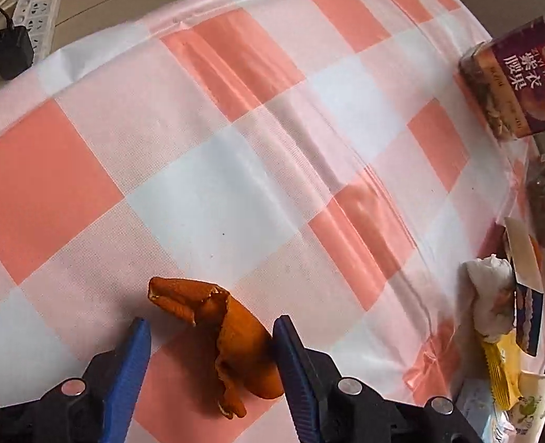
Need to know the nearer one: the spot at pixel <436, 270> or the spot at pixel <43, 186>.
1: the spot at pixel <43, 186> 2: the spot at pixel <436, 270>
1
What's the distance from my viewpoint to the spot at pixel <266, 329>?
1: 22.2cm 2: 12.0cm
2
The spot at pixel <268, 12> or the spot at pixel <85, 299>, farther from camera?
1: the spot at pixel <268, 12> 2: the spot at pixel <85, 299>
1
